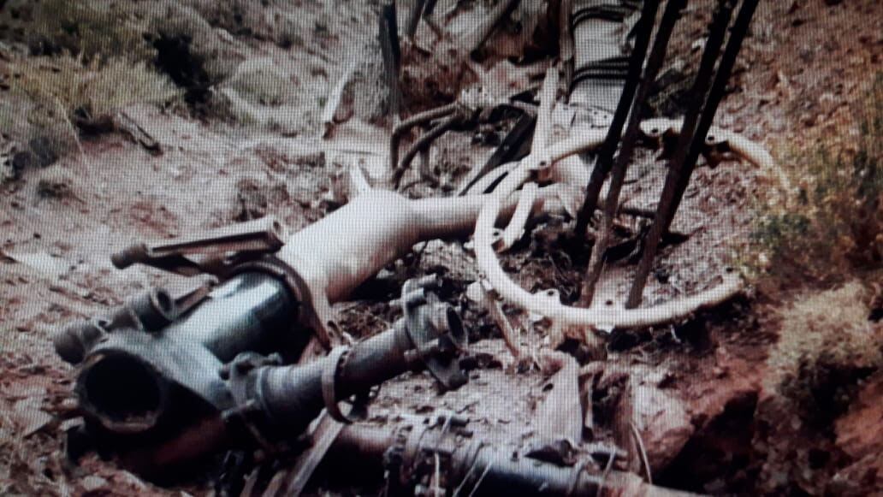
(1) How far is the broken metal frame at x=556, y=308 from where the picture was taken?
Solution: 142.0 cm.
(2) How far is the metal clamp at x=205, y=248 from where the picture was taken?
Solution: 151.9 cm.
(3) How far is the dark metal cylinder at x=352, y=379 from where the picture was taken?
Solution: 129.7 cm.
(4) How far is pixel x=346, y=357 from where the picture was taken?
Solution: 130.1 cm.
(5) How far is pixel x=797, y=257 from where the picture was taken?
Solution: 130.1 cm.
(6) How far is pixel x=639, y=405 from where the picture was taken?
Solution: 135.7 cm.
